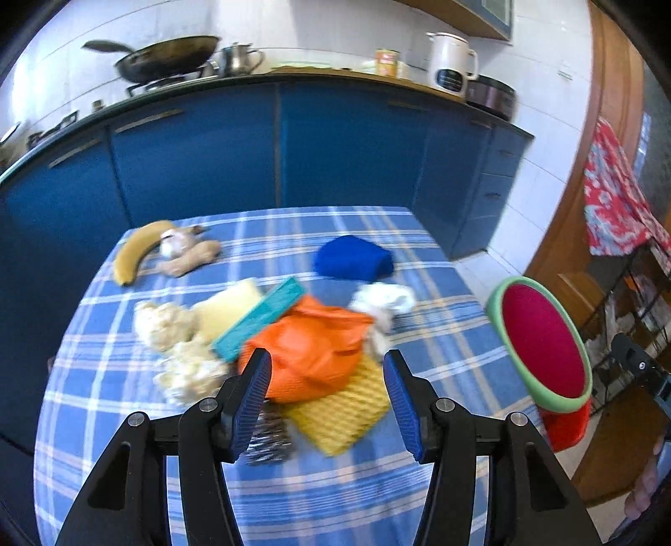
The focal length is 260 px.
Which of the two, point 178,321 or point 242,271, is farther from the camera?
point 242,271

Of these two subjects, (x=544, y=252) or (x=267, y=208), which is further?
(x=544, y=252)

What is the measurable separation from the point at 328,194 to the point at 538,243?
1186 millimetres

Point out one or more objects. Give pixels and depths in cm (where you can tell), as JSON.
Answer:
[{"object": "orange bag", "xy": [310, 348], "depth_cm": 17.1}, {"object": "teal strip", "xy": [260, 315], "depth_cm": 19.6}, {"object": "banana", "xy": [134, 251], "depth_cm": 29.7}, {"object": "blue plaid table", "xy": [419, 370]}, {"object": "steel scourer", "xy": [268, 440], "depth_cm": 14.4}, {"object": "blue wad", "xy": [355, 258], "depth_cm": 29.5}]

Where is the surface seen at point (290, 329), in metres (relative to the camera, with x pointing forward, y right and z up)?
(0.179, -0.027, -0.030)

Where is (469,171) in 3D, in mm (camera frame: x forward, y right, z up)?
(860, 565, 466)

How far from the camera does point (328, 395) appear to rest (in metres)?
0.185

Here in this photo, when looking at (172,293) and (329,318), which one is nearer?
(329,318)

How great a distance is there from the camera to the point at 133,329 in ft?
0.760

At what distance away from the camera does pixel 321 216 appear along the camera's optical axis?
1.371 feet

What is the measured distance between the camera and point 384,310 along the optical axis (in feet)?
0.764

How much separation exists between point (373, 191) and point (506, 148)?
0.776 meters

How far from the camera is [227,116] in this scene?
16.95 inches

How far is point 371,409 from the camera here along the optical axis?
6.93 inches

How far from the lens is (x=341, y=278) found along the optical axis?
0.309m

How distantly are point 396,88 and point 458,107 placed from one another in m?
0.280

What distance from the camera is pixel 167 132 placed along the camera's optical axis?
0.387m

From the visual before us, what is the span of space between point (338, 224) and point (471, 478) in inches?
15.21
